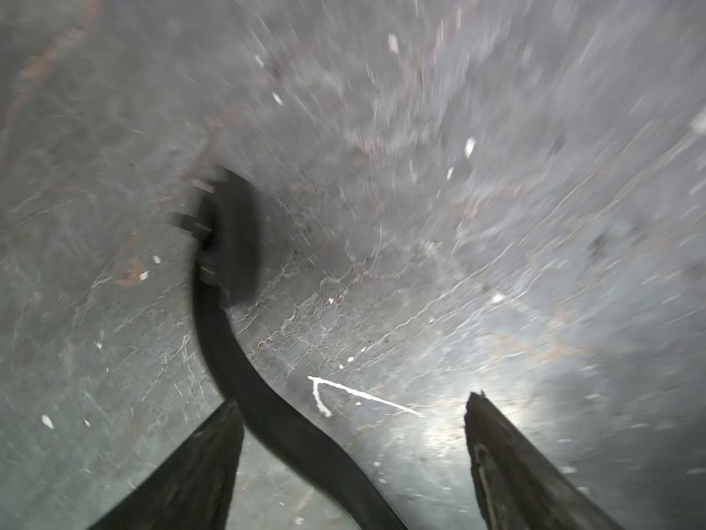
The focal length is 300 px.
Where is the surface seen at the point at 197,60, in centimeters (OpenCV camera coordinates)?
(-9.4, -11.5, 17.5)

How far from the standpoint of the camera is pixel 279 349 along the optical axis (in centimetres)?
17.9

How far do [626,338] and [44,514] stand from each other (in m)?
0.390

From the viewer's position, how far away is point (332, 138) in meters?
0.165

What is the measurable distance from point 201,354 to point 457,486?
0.543 feet

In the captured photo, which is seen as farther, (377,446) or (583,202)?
(377,446)

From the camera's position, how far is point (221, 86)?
174mm

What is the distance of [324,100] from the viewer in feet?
0.538

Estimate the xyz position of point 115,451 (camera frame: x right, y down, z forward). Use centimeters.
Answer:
(-16.1, 11.8, 20.5)

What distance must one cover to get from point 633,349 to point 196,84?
0.274 m

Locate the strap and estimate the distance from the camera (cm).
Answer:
[224,331], 18.4 cm

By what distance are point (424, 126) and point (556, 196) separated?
7.4cm

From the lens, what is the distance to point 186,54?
0.578 ft

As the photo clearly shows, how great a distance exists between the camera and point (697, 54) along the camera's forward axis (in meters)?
0.134

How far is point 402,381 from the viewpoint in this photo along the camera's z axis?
0.550 ft

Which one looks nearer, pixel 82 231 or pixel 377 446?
pixel 377 446

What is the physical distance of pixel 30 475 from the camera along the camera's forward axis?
0.220m
